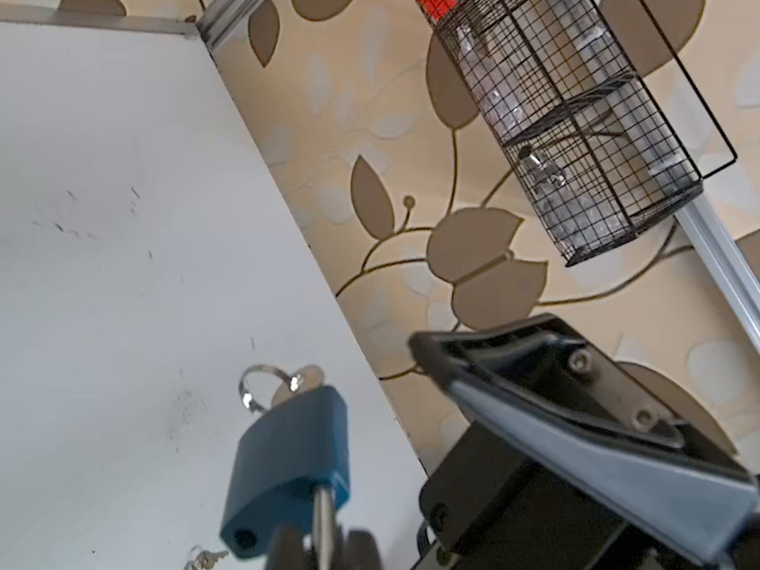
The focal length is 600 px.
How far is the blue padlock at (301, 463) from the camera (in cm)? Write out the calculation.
Physical size ≈ 2.5 cm
Edges: (224, 509), (348, 436)
Size in pixels = √((348 - 224)² + (509 - 436)²) = 144 px
Distance from the camera = focal length · physical size / size in pixels = 600 · 2.5 / 144 = 10.4 cm
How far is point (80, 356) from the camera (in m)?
0.51
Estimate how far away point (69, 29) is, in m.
0.67
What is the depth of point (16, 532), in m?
0.42
